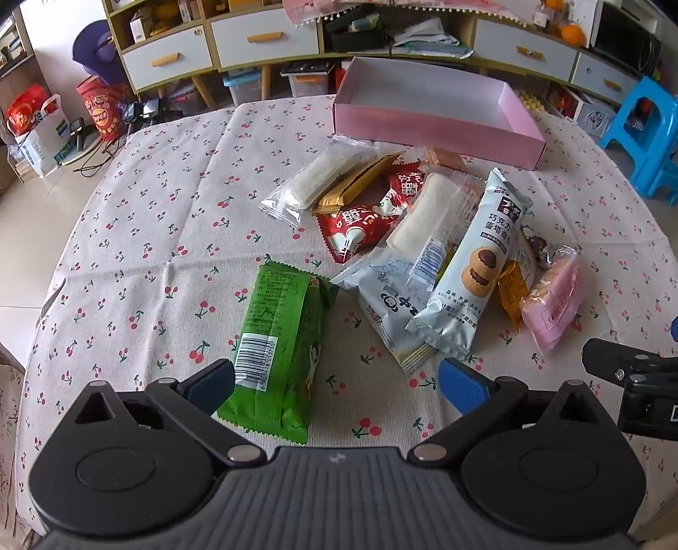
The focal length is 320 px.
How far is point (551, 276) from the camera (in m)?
0.20
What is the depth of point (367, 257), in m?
0.22
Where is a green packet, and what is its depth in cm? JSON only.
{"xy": [279, 344], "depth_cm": 16.8}
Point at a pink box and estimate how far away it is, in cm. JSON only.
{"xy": [387, 100], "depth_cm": 39.4}
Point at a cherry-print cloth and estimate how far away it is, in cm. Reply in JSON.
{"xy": [165, 251], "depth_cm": 26.6}
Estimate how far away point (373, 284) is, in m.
0.21
